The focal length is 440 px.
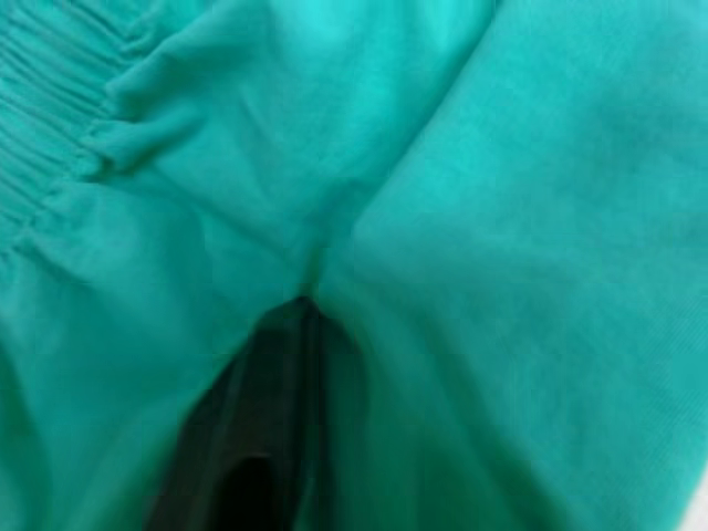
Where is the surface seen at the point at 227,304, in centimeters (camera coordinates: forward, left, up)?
(9.1, 2.6, -0.9)

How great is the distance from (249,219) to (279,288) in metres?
0.015

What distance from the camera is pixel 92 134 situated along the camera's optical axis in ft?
0.282

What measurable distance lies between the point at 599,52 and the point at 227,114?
6.5cm

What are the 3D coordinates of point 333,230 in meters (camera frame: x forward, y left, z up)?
(0.084, 0.004, 0.006)

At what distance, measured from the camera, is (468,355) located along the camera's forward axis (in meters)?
0.064

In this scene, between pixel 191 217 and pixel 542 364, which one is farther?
pixel 191 217

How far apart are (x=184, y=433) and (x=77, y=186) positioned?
0.056m

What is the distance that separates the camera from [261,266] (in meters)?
0.091

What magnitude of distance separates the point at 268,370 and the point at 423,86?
55 mm

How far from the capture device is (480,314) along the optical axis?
0.065m

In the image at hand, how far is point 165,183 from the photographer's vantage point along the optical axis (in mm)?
87

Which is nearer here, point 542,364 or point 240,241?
point 542,364

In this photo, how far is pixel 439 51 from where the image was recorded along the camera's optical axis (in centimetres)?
7.6

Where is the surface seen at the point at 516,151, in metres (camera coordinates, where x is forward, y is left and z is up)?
(0.069, -0.026, 0.017)

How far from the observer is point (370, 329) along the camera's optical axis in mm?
78

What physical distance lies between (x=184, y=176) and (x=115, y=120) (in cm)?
1.7

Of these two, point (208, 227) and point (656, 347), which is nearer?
point (656, 347)

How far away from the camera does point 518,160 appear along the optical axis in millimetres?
69

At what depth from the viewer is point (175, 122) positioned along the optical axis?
0.083 metres

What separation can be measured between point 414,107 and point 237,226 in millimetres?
42
